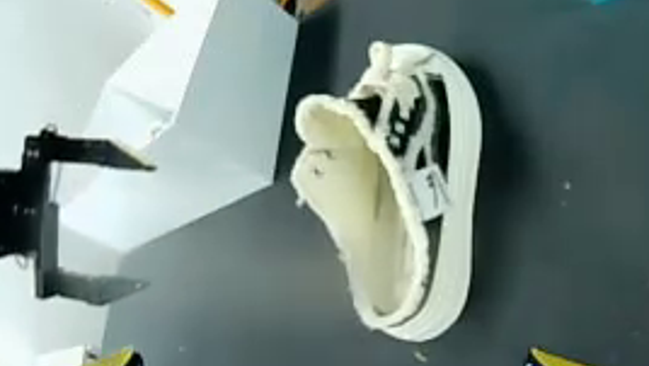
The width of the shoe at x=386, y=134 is 13.0 cm.
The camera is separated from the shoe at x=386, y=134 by 34.9 cm.
